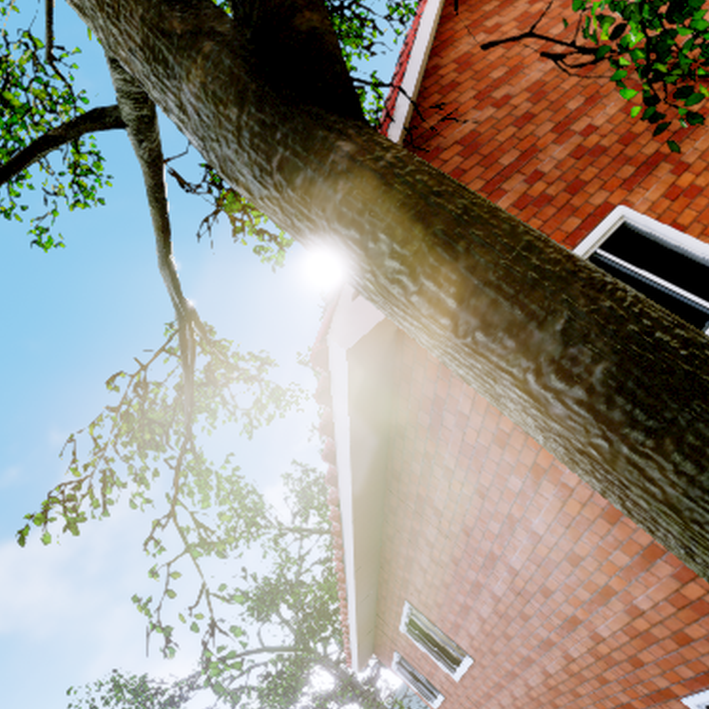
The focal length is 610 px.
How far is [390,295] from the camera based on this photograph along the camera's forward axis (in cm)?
212

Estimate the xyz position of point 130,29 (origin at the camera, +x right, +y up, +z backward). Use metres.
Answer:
(-0.95, 1.36, -2.67)

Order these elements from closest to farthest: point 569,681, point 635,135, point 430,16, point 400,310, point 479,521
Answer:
point 400,310
point 479,521
point 635,135
point 569,681
point 430,16

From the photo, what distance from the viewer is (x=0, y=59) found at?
1005 cm

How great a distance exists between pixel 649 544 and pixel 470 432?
5.24 ft

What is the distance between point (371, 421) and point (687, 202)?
359cm

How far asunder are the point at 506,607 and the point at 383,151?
21.3 ft

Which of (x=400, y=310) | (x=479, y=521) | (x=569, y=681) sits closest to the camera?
(x=400, y=310)

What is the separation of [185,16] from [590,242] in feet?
13.8

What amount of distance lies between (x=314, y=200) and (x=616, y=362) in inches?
45.1

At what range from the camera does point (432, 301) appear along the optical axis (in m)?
2.01

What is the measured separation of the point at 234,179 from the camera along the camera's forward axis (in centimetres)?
247

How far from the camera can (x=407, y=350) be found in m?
5.23

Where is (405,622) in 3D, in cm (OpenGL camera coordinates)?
(95, -500, -1093)

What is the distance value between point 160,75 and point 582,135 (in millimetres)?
5312

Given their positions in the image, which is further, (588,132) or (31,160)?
(588,132)

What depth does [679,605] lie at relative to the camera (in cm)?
473

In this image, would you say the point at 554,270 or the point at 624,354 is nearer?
the point at 624,354

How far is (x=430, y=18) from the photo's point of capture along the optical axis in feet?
25.4

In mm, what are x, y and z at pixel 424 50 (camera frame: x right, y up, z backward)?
(775, 3390, -7278)

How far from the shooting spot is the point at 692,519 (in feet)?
5.50

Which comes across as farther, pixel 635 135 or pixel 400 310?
pixel 635 135

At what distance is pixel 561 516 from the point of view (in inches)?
202
